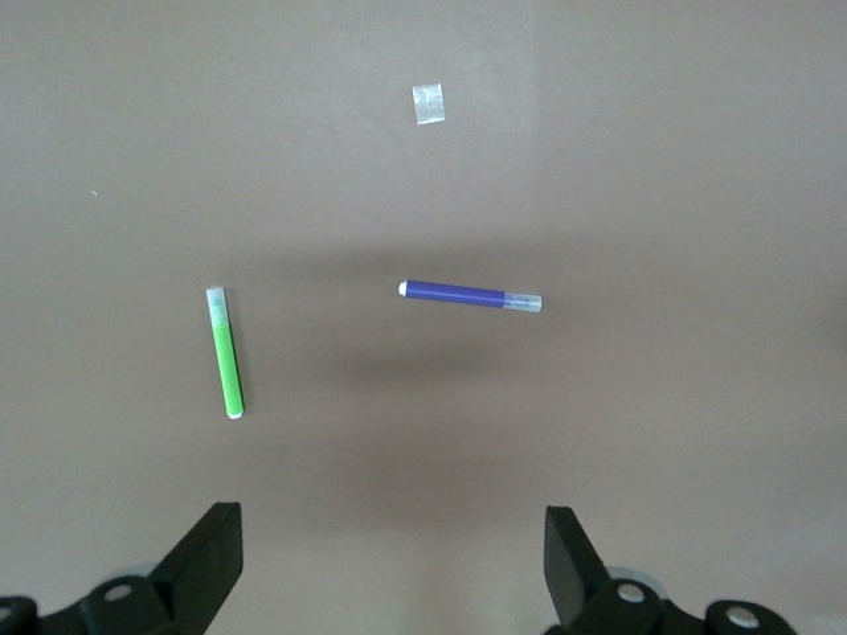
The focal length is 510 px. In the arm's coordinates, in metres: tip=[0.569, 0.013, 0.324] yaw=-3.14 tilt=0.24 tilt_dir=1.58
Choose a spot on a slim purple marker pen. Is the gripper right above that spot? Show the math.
Slim purple marker pen: pixel (416, 290)
Spot straight below the gripper: (414, 276)
Offset right in the image ≈ 0.001 m
Offset up in the image ≈ -0.014 m
Image right, in the arm's axes = (cos(yaw), sin(yaw)) = (cos(-3.14), sin(-3.14)) = (-1.000, -0.002)
Image up, in the arm's axes = (-sin(yaw), cos(yaw)) = (0.002, -1.000)
Move = offset right × image right + offset up × image up = 0.001 × (-1.000, -0.002) + (-0.014) × (0.002, -1.000) = (-0.001, 0.014) m
Target = tip + move = (0.569, 0.013) + (-0.001, 0.014) = (0.568, 0.027) m
Distance to move = √((-0.001)² + 0.014²) = 0.014 m
Lined up (within 0.02 m)? 0.014 < 0.02, so yes
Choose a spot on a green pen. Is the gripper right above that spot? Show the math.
Green pen: pixel (230, 384)
Spot straight below the gripper: (414, 276)
Offset right in the image ≈ -0.183 m
Offset up in the image ≈ -0.104 m
Image right, in the arm's axes = (cos(yaw), sin(yaw)) = (cos(-3.14), sin(-3.14)) = (-1.000, -0.002)
Image up, in the arm's axes = (-sin(yaw), cos(yaw)) = (0.002, -1.000)
Move = offset right × image right + offset up × image up = -0.183 × (-1.000, -0.002) + (-0.104) × (0.002, -1.000) = (0.183, 0.104) m
Target = tip + move = (0.569, 0.013) + (0.183, 0.104) = (0.752, 0.117) m
Distance to move = √(0.183² + 0.104²) = 0.210 m
Lined up (within 0.02 m)? 0.210 ≥ 0.02, so no
